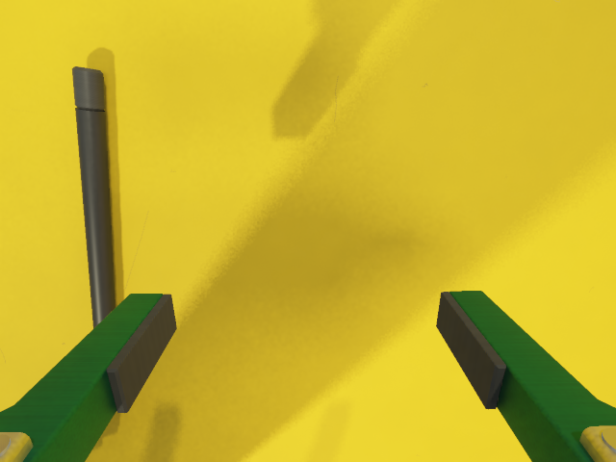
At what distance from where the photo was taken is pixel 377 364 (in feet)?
0.586

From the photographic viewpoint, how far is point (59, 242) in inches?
6.07

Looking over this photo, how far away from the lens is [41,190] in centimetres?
14.5

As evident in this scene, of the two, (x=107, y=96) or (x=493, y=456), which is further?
(x=493, y=456)

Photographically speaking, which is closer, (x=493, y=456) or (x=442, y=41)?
(x=442, y=41)

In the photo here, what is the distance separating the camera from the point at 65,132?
5.38 inches

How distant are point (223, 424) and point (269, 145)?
0.529 ft

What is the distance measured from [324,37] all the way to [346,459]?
22.6 centimetres

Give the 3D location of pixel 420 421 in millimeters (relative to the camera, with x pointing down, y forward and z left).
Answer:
(109, 193, -64)

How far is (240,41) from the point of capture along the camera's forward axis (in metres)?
0.125

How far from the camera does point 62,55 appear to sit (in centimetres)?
12.7

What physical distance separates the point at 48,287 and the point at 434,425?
8.57 inches

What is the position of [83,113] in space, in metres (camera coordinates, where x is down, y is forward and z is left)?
(-0.043, 0.125, 0.083)

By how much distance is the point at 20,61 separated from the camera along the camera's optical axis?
12.7cm

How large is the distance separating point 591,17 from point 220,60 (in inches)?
5.31

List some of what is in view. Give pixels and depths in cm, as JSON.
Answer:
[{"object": "pen", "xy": [95, 188], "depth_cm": 13.6}]

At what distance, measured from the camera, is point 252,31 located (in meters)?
0.123

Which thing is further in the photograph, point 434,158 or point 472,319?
point 434,158
